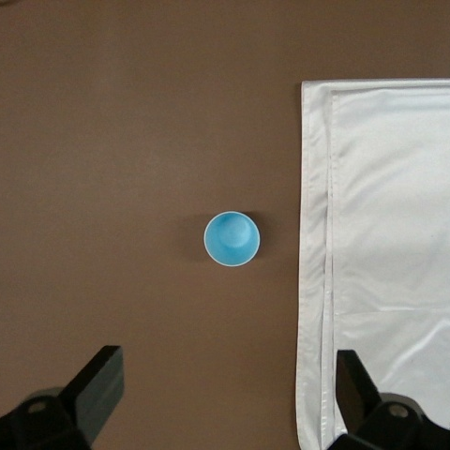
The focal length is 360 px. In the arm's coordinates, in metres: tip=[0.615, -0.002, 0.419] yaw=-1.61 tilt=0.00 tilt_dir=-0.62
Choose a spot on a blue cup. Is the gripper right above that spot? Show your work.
Blue cup: at (232, 238)
Spot straight below the gripper: (246, 247)
Error right in the picture ≈ -0.022 m
Error up in the picture ≈ 0.012 m
Picture right, in the arm's axes = (cos(yaw), sin(yaw)) = (cos(-1.61), sin(-1.61)) = (-0.039, -0.999)
Picture up, in the arm's axes = (-sin(yaw), cos(yaw)) = (0.999, -0.039)
Move = error right · picture right + error up · picture up = -0.022 · (-0.039, -0.999) + 0.012 · (0.999, -0.039) = (0.013, 0.022) m
Goal = tip + move = (0.615, -0.002) + (0.013, 0.022) = (0.628, 0.020) m
Length of the move = √(0.013² + 0.022²) = 0.026 m
Lined up (within 0.02 m)? 0.026 ≥ 0.02, so no
